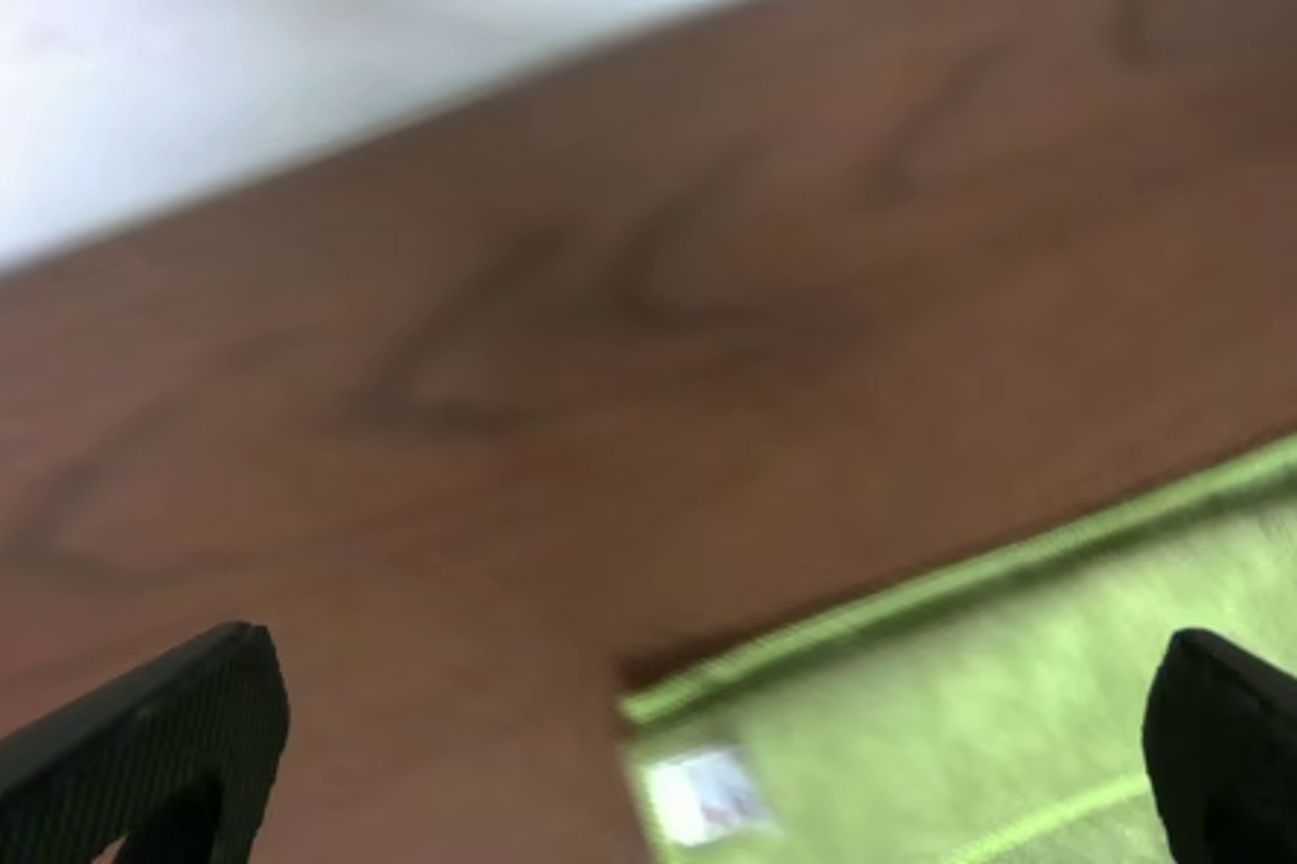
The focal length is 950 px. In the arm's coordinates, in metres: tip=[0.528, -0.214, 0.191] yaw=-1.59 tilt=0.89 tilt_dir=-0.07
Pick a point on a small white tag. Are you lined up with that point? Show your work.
Small white tag: pixel (705, 795)
Where the gripper would land if lowered straight down: (656, 742)
Error right in the picture ≈ 0.013 m
Error up in the picture ≈ -0.014 m
Picture right, in the arm's axes = (cos(yaw), sin(yaw)) = (cos(-1.59), sin(-1.59)) = (-0.019, -1.000)
Picture up, in the arm's axes = (-sin(yaw), cos(yaw)) = (1.000, -0.019)
Move = error right * picture right + error up * picture up = 0.013 * (-0.019, -1.000) + (-0.014) * (1.000, -0.019) = (-0.014, -0.013) m
Goal = tip + move = (0.528, -0.214) + (-0.014, -0.013) = (0.514, -0.227) m
Distance to move = sqrt((-0.014)^2 + (-0.013)^2) = 0.019 m
Lined up (within 0.02 m)? 0.019 < 0.02, so yes
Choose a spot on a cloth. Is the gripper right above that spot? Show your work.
Cloth: pixel (911, 731)
Where the gripper would land if lowered straight down: (656, 742)
Error right in the picture ≈ 0.071 m
Error up in the picture ≈ 0.003 m
Picture right, in the arm's axes = (cos(yaw), sin(yaw)) = (cos(-1.59), sin(-1.59)) = (-0.019, -1.000)
Picture up, in the arm's axes = (-sin(yaw), cos(yaw)) = (1.000, -0.019)
Move = error right * picture right + error up * picture up = 0.071 * (-0.019, -1.000) + 0.003 * (1.000, -0.019) = (0.002, -0.071) m
Goal = tip + move = (0.528, -0.214) + (0.002, -0.071) = (0.530, -0.285) m
Distance to move = sqrt(0.002^2 + (-0.071)^2) = 0.071 m
Lined up (within 0.02 m)? 0.071 >= 0.02, so no
